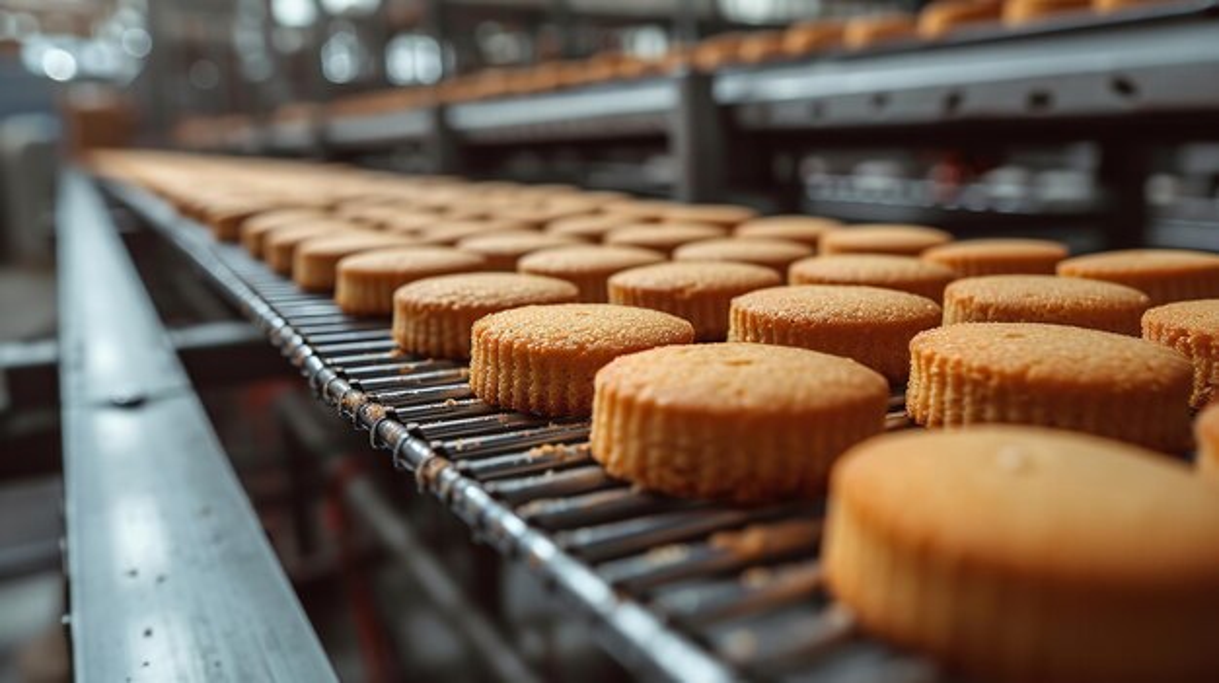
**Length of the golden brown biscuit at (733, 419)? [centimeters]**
6.5cm

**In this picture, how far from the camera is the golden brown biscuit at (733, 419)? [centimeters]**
29.9cm

